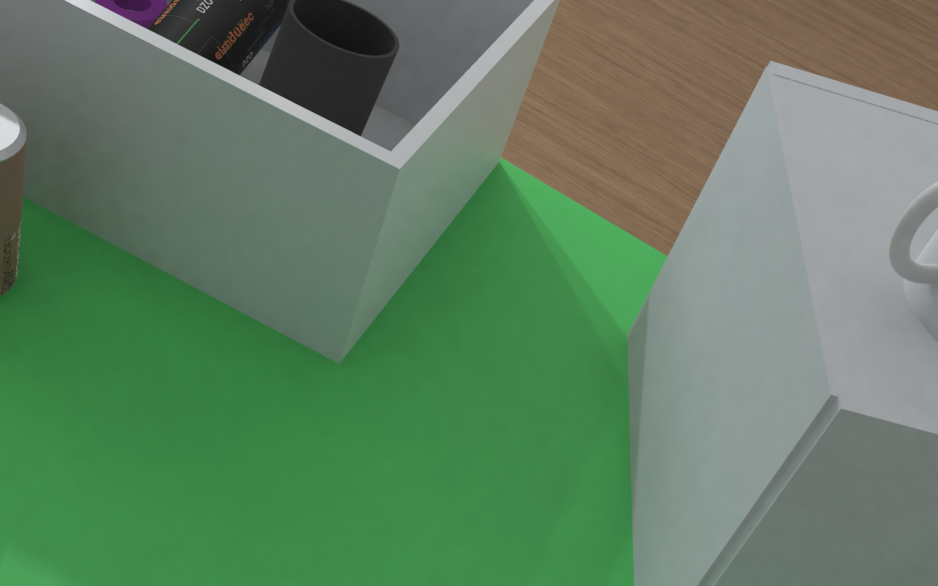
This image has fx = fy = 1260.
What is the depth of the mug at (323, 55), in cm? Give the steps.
Actual size ≈ 7.9 cm
Edge pixels: (277, 35), (384, 81)
Apparent size = √((384 − 277)² + (81 − 35)²) = 116 px
Distance = focal length × actual size / apparent size = 1260 × 7.9 / 116 = 85.8 cm
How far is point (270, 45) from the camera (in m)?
1.090
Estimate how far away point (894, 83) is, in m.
3.278
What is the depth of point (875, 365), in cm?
60.5
